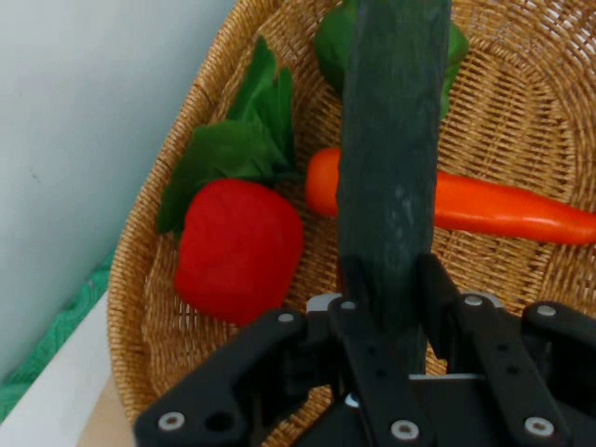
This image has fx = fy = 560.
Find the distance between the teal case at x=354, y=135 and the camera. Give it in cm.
I can't see the teal case here.
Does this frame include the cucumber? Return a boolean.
true
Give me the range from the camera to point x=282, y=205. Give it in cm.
30.7 cm
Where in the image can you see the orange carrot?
x=494, y=208
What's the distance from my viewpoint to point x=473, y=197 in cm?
31.9 cm
